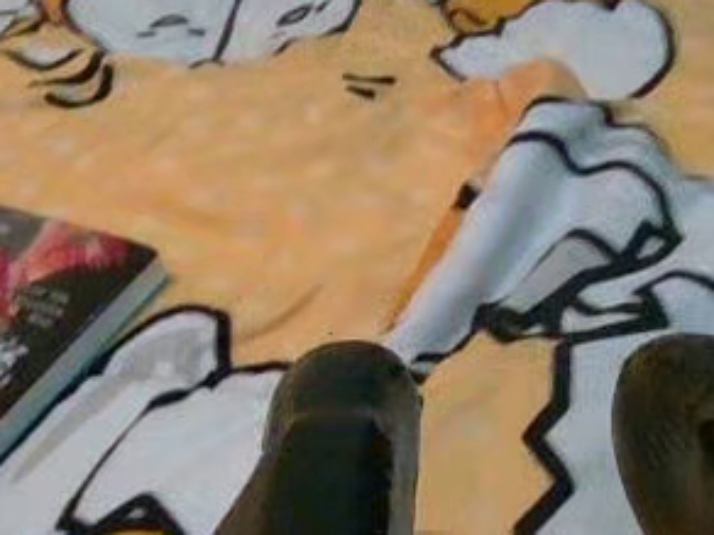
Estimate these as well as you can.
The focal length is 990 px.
Query: Range to the point at (629, 382)? In m, please.
Result: 0.100
Query: please estimate depth for the point at (622, 101)
In m, please.
Result: 0.490
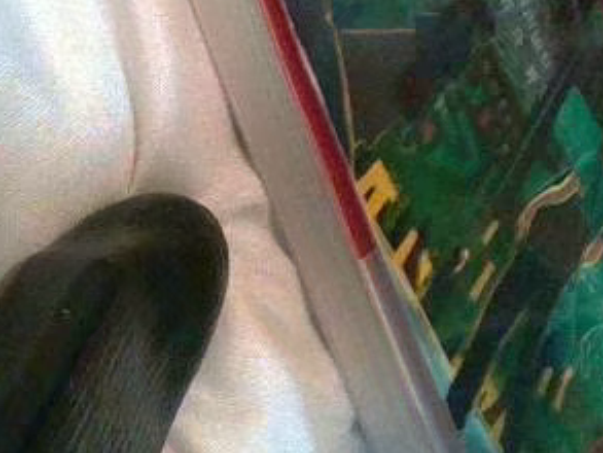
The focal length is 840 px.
Query: Range to the point at (519, 165)? In m, please.
Result: 0.127
Query: please estimate depth for the point at (157, 274)
In m, please.
Result: 0.083
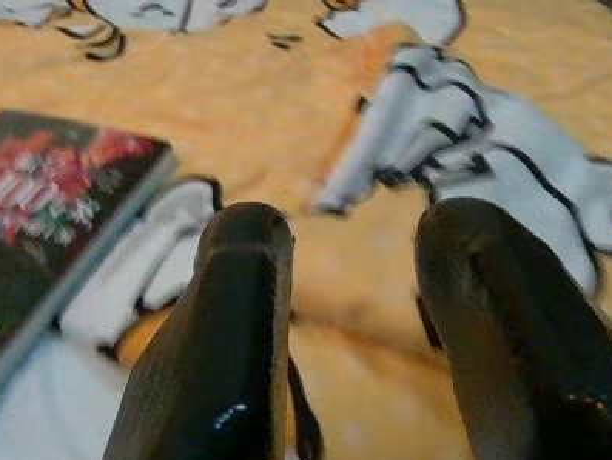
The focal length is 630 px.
Query: Range to the point at (139, 162)? In m, please.
Result: 0.370
Query: please estimate depth for the point at (312, 53)
In m, please.
Result: 0.478
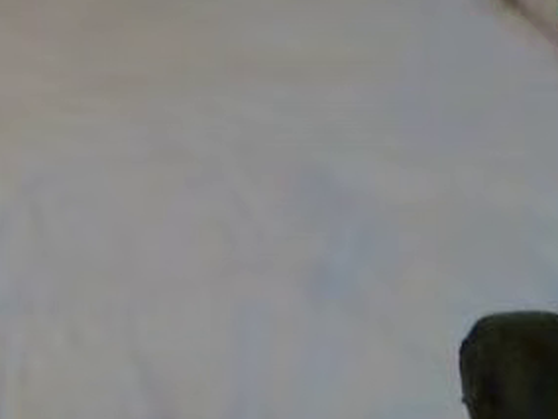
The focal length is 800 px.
Query: Range to the point at (281, 193)? In m, please.
Result: 0.436
Query: please estimate depth for the point at (503, 174)
In m, please.
Result: 0.455
